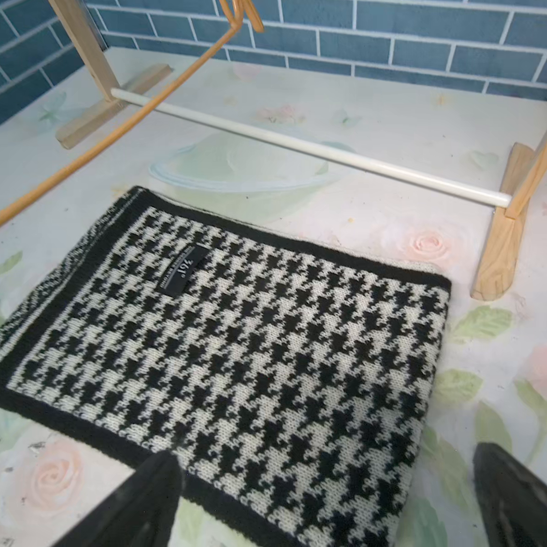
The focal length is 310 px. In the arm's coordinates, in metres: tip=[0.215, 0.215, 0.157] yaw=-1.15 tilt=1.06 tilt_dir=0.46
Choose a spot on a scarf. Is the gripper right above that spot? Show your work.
Scarf: at (238, 340)
Where the gripper would land: (335, 486)
Gap right in the image ≈ -0.080 m
Gap up in the image ≈ 0.098 m
Image right, in the arm's axes = (cos(yaw), sin(yaw)) = (cos(-1.15), sin(-1.15)) = (0.408, -0.913)
Image up, in the arm's axes = (-sin(yaw), cos(yaw)) = (0.913, 0.408)
Move = gap right * image right + gap up * image up = -0.080 * (0.408, -0.913) + 0.098 * (0.913, 0.408) = (0.057, 0.113) m
Goal = tip + move = (0.215, 0.215) + (0.057, 0.113) = (0.272, 0.328) m
Length of the move = sqrt(0.057^2 + 0.113^2) = 0.127 m
Lined up (within 0.02 m)? 0.127 >= 0.02, so no
